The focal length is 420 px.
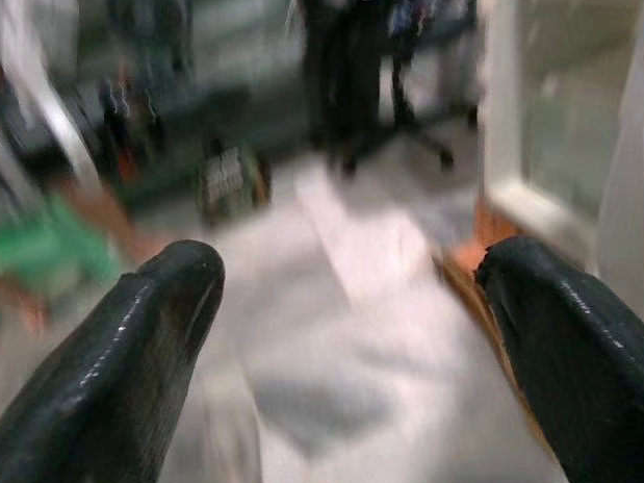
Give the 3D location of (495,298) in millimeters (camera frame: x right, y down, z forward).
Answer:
(40, 13, 96)

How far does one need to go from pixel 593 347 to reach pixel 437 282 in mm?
1091

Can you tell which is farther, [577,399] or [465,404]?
[465,404]

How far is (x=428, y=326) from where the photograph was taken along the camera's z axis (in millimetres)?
1021

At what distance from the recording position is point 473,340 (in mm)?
957

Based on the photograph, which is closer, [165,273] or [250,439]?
[165,273]

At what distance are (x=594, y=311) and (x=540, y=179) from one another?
948mm

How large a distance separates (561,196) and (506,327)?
0.903 metres

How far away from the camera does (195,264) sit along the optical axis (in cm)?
8.6

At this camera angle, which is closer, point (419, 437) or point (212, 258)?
point (212, 258)

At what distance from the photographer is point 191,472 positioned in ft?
3.001

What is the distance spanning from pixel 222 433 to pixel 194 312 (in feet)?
3.271

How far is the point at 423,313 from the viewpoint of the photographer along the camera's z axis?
3.446ft

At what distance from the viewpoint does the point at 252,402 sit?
1.001 metres

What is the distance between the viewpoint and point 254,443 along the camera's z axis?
0.922m

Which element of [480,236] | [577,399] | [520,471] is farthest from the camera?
[480,236]

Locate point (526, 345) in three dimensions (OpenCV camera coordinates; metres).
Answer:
(0.041, 0.021, 0.082)

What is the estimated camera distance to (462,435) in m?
0.828

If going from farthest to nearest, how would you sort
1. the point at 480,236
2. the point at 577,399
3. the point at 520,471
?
the point at 480,236 > the point at 520,471 > the point at 577,399

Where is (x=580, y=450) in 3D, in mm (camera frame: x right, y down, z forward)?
(43, 35, 69)

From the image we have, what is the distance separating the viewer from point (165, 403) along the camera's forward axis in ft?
0.242

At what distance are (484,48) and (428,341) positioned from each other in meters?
0.638

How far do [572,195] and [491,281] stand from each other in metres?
0.876
